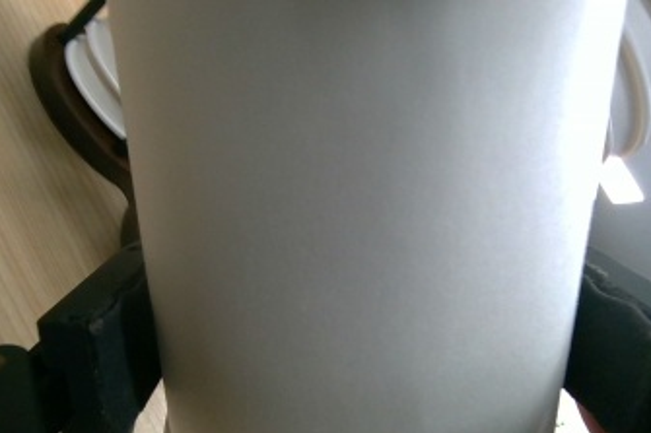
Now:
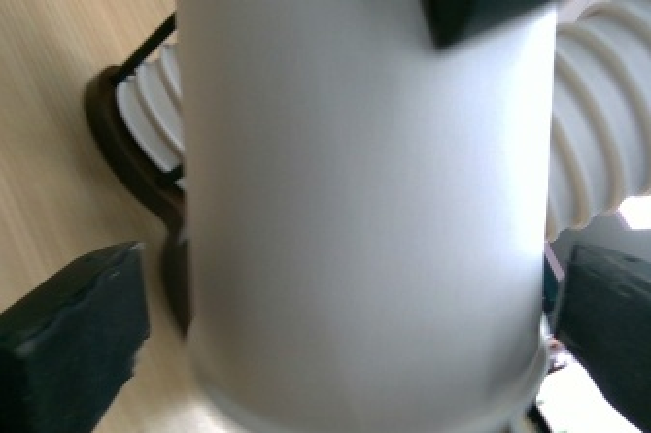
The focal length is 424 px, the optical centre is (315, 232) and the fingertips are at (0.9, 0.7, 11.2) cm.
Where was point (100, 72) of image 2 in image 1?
[46, 30]
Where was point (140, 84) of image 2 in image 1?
[92, 43]
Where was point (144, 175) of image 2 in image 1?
[99, 142]
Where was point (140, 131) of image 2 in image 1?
[93, 93]
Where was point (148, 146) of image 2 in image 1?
[102, 109]
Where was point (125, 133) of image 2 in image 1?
[76, 95]
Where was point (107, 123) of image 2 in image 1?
[55, 84]
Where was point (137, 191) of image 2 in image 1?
[91, 159]
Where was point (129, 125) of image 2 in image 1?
[80, 86]
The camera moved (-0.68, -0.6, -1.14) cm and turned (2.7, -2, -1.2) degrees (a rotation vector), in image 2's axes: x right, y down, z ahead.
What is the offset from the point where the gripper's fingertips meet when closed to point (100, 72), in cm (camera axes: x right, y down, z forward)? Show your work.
Match in image 1: (46, 30)
Lens distortion: small
Corrected for the turn = (46, 30) rotated by (-2.7, 2, 1.2) degrees = (75, 53)
Disparity in x = 75 − 100 = -25 px
Pixels from centre = 75 − 315 = -240 px
Depth = (focal length × move right − pixels from centre × move ahead) / disparity = (424 × (-0.68) − (-240) × (-1.14)) / (-25) = (-288.32 − 273.6) / (-25) = -561.92 / (-25) = 22.5 cm
Right of the camera = (x − centre x) × depth / focal length = (100 − 315) × 22.5 / 424 = -11.4 cm
Down from the camera = (y − centre y) × depth / focal length = (72 − 232) × 22.5 / 424 = -8.5 cm
From the fingertips = (right, down, depth) − fingertips = (-11.4, -8.5, 22.5) − (0.9, 0.7, 11.2) = (-12.3, -9.2, 11.3) cm
Between the fingers? no
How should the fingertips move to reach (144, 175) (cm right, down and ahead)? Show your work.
Match in image 1: (99, 142)
Lens distortion: small
Corrected for the turn = (99, 142) rotated by (-2.7, 2, 1.2) degrees = (121, 160)
Disparity in x = 121 − 144 = -23 px
Pixels from centre = 121 − 315 = -194 px
Depth = (focal length × move right − pixels from centre × move ahead) / disparity = (424 × (-0.68) − (-194) × (-1.14)) / (-23) = (-288.32 − 221.16) / (-23) = -509.48 / (-23) = 22.2 cm
Right of the camera = (x − centre x) × depth / focal length = (144 − 315) × 22.2 / 424 = -9.0 cm
Down from the camera = (y − centre y) × depth / focal length = (175 − 232) × 22.2 / 424 = -3.0 cm
From the fingertips = (right, down, depth) − fingertips = (-9.0, -3.0, 22.2) − (0.9, 0.7, 11.2) = (-9.9, -3.7, 11.0) cm
Between the fingers? no
